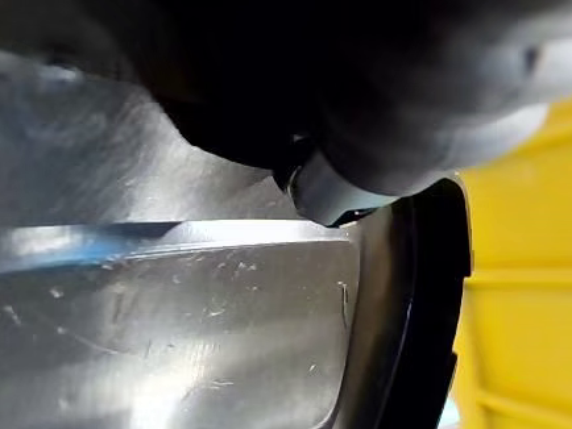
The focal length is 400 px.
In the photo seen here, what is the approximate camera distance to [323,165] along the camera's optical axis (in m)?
0.11

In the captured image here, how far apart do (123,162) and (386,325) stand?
0.18 m

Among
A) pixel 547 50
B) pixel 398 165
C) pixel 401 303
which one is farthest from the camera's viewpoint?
pixel 401 303

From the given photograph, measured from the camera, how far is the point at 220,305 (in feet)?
0.52

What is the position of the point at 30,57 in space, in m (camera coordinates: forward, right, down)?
(0.097, -0.064, -0.040)

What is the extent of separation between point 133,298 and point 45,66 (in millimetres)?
75

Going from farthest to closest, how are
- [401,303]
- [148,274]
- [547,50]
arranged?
[401,303]
[148,274]
[547,50]

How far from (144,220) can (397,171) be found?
0.08 m

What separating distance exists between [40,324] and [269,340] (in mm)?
92

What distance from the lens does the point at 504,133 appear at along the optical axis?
3.14 inches

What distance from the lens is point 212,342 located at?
15.8cm

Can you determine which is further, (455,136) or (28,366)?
(28,366)

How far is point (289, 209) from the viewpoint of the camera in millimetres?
166

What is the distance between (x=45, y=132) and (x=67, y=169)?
0.01 metres

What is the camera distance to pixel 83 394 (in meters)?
0.13

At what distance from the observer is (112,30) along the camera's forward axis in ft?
0.32

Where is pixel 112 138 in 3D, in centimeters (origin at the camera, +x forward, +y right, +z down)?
(11.6, -5.1, -2.3)

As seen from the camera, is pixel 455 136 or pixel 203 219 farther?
pixel 203 219

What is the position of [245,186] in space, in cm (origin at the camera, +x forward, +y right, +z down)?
(14.6, -1.5, -1.1)

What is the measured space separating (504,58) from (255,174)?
93 mm

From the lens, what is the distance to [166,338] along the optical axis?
14.4cm

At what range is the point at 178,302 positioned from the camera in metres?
0.14
